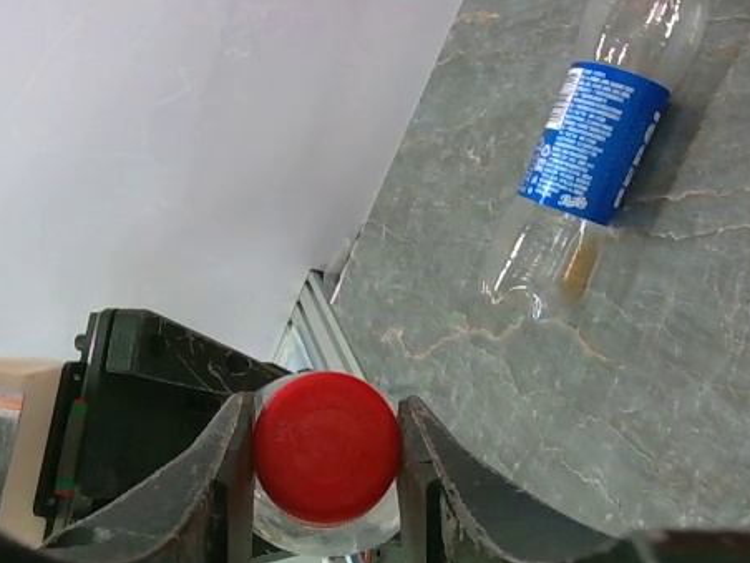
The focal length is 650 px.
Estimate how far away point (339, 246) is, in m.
0.776
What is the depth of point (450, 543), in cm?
8.3
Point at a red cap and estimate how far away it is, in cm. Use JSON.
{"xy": [327, 430], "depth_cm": 13.2}
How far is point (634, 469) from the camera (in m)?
0.342
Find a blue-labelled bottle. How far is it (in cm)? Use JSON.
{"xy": [647, 14], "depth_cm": 34.3}
